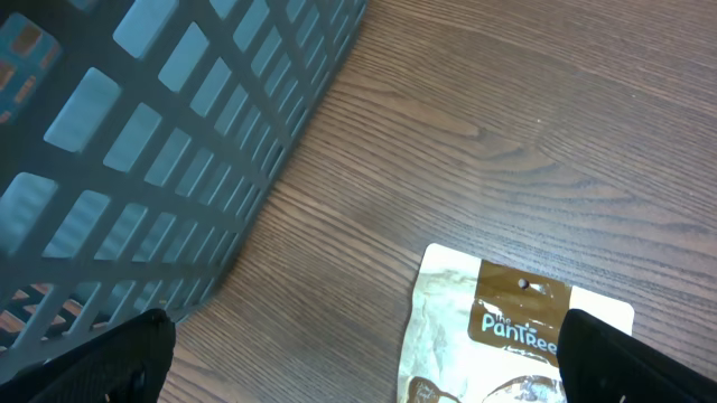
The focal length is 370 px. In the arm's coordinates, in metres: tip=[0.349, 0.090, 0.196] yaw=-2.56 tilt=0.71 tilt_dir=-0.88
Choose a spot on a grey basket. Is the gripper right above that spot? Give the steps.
Grey basket: pixel (163, 90)
Where the gripper would land: (383, 307)
Offset right in the image ≈ -0.077 m
Offset up in the image ≈ 0.085 m
Image right, in the arm's axes = (cos(yaw), sin(yaw)) = (cos(-2.56), sin(-2.56)) = (-0.836, -0.549)
Image up, in the arm's axes = (-sin(yaw), cos(yaw)) = (0.549, -0.836)
Move = offset right × image right + offset up × image up = -0.077 × (-0.836, -0.549) + 0.085 × (0.549, -0.836) = (0.111, -0.029) m
Goal = tip + move = (0.349, 0.090) + (0.111, -0.029) = (0.460, 0.061) m
Length of the move = √(0.111² + (-0.029)²) = 0.115 m
Lined up (within 0.02 m)? 0.115 ≥ 0.02, so no
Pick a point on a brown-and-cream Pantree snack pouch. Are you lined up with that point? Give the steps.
Brown-and-cream Pantree snack pouch: pixel (491, 308)
Where the gripper would land: (383, 307)
Offset right in the image ≈ 0.079 m
Offset up in the image ≈ 0.001 m
Image right, in the arm's axes = (cos(yaw), sin(yaw)) = (cos(-2.56), sin(-2.56)) = (-0.836, -0.549)
Image up, in the arm's axes = (-sin(yaw), cos(yaw)) = (0.549, -0.836)
Move = offset right × image right + offset up × image up = 0.079 × (-0.836, -0.549) + 0.001 × (0.549, -0.836) = (-0.065, -0.044) m
Goal = tip + move = (0.349, 0.090) + (-0.065, -0.044) = (0.284, 0.046) m
Length of the move = √((-0.065)² + (-0.044)²) = 0.078 m
Lined up (within 0.02 m)? 0.078 ≥ 0.02, so no
